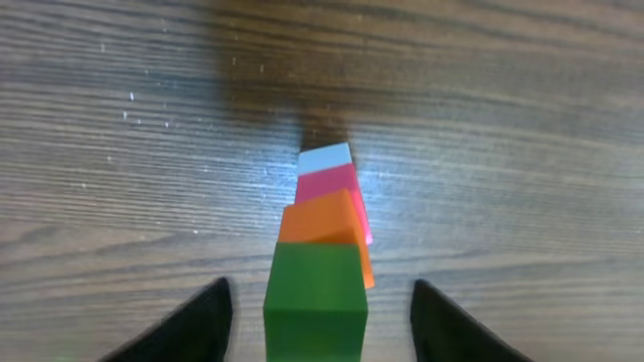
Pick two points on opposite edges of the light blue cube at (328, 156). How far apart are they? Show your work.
Physical size ≈ 2.6 cm
Edge pixels: (298, 165), (349, 151)
Size in pixels = sqrt((349 - 298)^2 + (165 - 151)^2) = 53 px
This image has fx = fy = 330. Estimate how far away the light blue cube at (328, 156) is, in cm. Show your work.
Depth = focal length * physical size / size in pixels = 330 * 2.6 / 53 = 16.2 cm
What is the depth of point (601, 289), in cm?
21.2
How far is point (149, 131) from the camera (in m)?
0.165
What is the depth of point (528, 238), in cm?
19.5
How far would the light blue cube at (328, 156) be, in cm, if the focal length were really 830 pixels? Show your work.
Depth = focal length * physical size / size in pixels = 830 * 2.6 / 53 = 40.7 cm
